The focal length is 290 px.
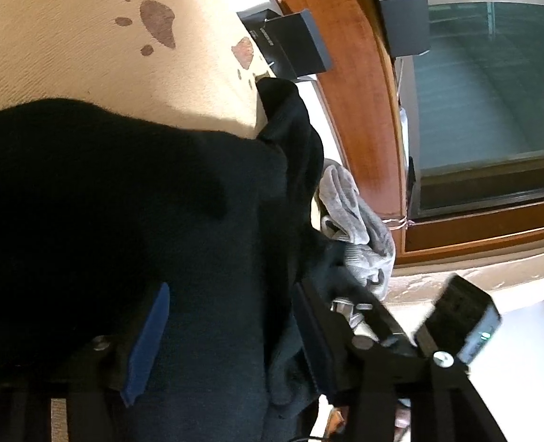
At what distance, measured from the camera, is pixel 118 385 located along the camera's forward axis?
5.9cm

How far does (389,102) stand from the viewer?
1.255ft

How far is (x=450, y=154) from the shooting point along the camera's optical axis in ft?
2.728

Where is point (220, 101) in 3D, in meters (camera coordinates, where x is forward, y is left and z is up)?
(0.222, 0.041, 0.098)

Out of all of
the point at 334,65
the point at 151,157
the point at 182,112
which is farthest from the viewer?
the point at 334,65

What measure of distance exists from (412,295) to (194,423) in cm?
92.9

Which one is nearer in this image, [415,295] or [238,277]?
[238,277]

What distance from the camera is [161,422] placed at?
11.7 centimetres

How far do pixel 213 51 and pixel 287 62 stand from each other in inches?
5.39

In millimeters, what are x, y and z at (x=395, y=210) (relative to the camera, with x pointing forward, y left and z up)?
(646, -296, 21)

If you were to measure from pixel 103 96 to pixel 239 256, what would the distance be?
12.9cm

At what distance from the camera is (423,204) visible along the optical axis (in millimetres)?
858

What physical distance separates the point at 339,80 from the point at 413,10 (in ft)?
0.508

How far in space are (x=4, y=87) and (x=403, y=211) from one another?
27.83 inches

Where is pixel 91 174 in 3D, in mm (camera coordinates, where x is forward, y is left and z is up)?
(93, 67, 17)

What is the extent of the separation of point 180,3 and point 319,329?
245 mm

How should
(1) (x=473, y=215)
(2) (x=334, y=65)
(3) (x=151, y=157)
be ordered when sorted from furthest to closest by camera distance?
(1) (x=473, y=215)
(2) (x=334, y=65)
(3) (x=151, y=157)

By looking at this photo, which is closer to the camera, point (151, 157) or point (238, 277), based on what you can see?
point (151, 157)

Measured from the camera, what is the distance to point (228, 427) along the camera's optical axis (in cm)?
16.3

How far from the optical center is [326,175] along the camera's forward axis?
1.589 feet

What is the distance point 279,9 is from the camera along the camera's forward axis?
0.279 metres

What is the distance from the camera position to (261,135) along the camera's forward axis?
27.5cm

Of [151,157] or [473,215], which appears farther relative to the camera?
[473,215]
